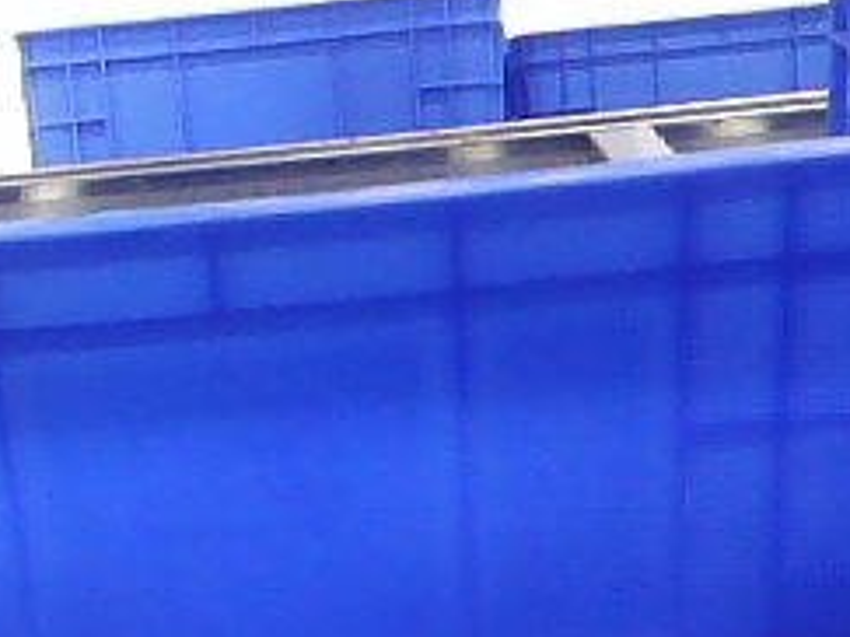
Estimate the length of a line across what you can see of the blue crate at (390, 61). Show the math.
Real span: about 41.5 cm
Opposite edges: (30, 101), (503, 52)
Span in the image = sqrt((503 - 30)^2 + (101 - 52)^2) = 476 px
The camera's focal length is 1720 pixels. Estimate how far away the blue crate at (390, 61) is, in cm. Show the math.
Distance from the camera = focal length * real span / span in the image = 1720 * 41.5 / 476 = 150.0 cm
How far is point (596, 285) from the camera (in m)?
0.498
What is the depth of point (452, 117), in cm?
150.4
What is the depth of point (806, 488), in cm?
52.1
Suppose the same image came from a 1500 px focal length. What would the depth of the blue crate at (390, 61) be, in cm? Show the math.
Distance from the camera = focal length * real span / span in the image = 1500 * 41.5 / 476 = 130.8 cm
